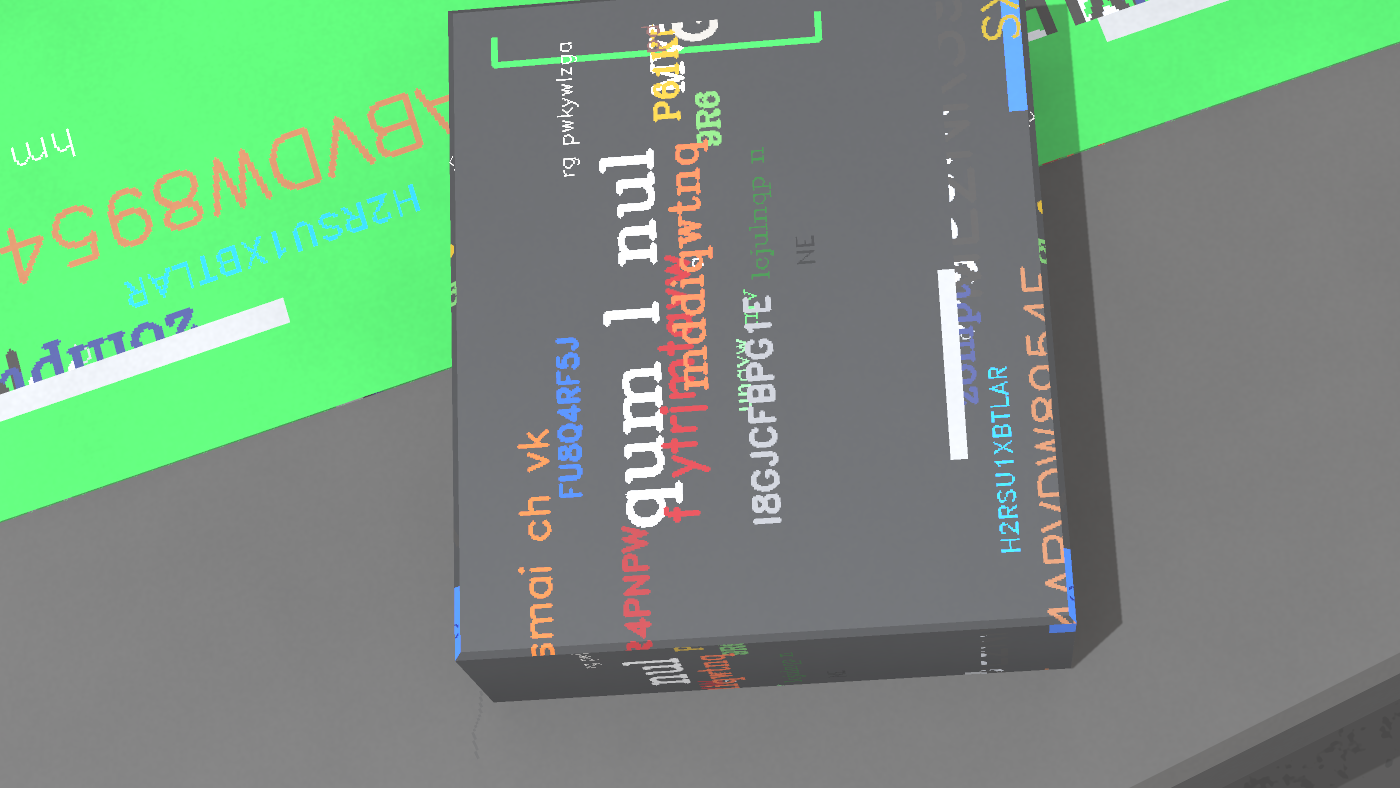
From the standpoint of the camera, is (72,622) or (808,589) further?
(72,622)

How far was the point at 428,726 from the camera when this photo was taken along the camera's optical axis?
33.8 centimetres

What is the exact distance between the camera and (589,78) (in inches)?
13.08

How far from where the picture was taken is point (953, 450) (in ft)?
1.03

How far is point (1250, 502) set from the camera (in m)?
0.34

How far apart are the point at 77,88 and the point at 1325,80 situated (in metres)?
0.17

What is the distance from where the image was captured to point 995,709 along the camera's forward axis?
13.04 inches

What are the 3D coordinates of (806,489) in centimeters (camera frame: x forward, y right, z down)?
(31.4, 1.2, 1.1)

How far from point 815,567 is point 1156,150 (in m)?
0.08

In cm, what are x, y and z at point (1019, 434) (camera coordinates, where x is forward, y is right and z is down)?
(31.3, 3.7, 0.5)

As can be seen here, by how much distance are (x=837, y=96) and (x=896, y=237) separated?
2.0 centimetres

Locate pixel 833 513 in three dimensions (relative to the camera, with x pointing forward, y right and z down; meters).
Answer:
(0.312, 0.015, 0.014)

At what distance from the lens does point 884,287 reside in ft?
1.05

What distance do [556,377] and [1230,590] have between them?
8.7cm

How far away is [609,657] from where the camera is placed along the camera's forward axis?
0.31 metres

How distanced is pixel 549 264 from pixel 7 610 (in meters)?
0.09

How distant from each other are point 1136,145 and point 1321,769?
640 mm

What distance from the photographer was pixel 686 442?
0.32 metres

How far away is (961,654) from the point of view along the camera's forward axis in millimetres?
320

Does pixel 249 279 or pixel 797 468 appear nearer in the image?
pixel 797 468

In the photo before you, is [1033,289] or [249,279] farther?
[249,279]
